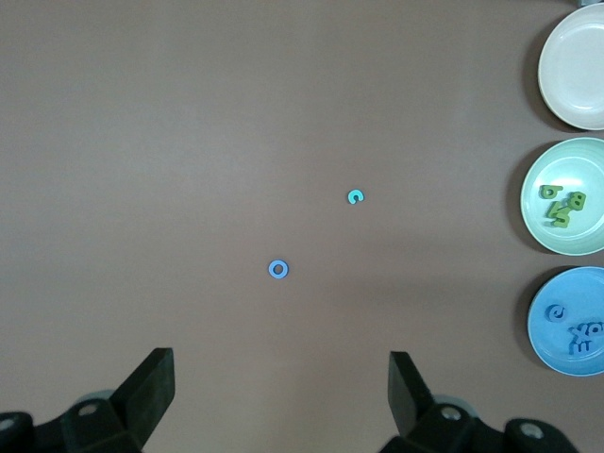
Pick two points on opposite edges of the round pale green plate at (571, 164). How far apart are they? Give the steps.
Actual size ≈ 18.8 cm
Edge pixels: (562, 142), (562, 253)
Size in pixels = 253 − 142 = 111 px
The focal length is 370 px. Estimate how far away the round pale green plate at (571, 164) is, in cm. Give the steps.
Distance = focal length × actual size / size in pixels = 370 × 18.8 / 111 = 62.7 cm
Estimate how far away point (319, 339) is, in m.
0.66
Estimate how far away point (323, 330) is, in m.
0.66
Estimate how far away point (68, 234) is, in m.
0.65
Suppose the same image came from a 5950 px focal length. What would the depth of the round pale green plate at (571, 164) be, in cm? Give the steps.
Distance = focal length × actual size / size in pixels = 5950 × 18.8 / 111 = 1007.7 cm
